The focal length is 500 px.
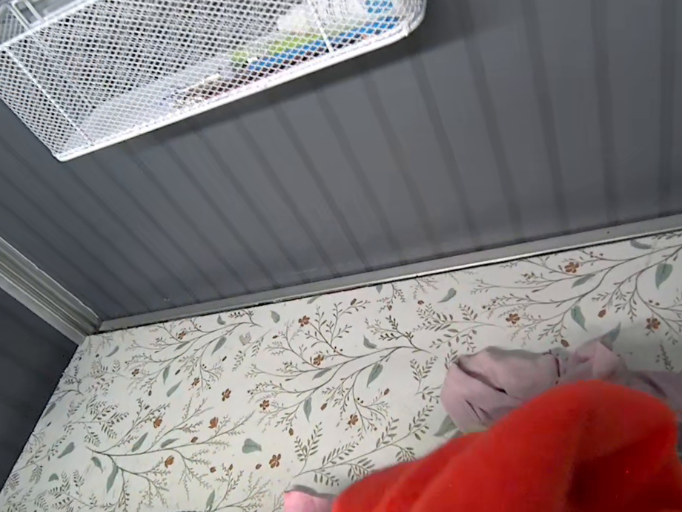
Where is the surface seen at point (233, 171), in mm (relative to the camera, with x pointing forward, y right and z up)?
(666, -141, 103)

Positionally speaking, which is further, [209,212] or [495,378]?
[209,212]

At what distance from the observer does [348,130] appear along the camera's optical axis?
0.59 m

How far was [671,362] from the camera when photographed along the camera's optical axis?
1.535ft

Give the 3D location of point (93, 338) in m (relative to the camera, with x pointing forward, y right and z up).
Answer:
(0.946, -0.460, -0.146)

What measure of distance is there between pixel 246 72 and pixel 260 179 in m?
0.24

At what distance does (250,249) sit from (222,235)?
0.05m

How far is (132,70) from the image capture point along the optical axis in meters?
0.49

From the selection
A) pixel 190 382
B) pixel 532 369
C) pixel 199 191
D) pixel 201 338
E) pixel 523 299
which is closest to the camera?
pixel 532 369

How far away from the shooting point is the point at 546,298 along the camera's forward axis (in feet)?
1.88

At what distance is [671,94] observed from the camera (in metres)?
0.49

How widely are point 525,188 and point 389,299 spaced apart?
8.76 inches

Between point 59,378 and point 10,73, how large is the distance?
658 millimetres

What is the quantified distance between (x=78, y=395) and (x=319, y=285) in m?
0.45

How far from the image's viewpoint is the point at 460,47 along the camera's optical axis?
49.5 centimetres

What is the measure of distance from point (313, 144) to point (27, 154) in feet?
1.35

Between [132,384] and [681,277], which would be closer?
[681,277]

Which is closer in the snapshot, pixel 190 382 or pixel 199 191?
pixel 199 191

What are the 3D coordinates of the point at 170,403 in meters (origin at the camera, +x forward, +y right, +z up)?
(0.749, -0.253, -0.206)

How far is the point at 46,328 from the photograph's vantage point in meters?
0.95

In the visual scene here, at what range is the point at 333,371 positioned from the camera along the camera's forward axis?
0.65 metres

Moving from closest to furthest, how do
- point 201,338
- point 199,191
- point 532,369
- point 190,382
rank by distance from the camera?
1. point 532,369
2. point 199,191
3. point 190,382
4. point 201,338

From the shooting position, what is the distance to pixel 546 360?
50.8 cm
